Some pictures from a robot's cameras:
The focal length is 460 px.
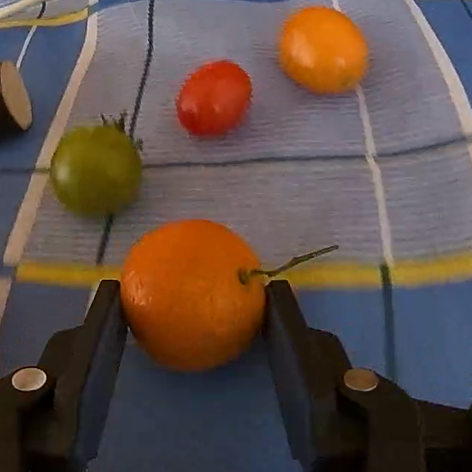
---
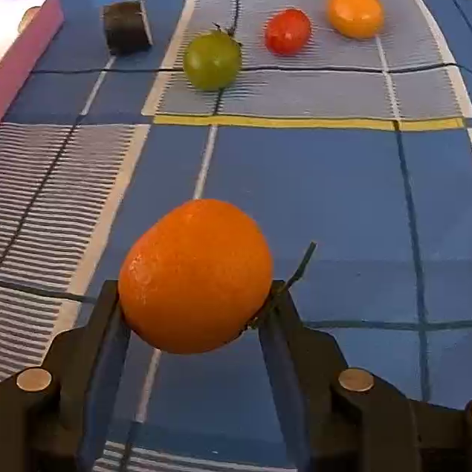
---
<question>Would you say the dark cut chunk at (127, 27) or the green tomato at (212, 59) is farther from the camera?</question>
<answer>The dark cut chunk.</answer>
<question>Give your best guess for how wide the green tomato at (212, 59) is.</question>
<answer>1.4 in.</answer>
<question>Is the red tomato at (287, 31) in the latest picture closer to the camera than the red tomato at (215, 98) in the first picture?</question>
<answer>Nope.</answer>
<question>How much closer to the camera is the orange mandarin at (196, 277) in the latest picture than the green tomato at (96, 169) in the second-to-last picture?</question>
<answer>2.0 in.</answer>
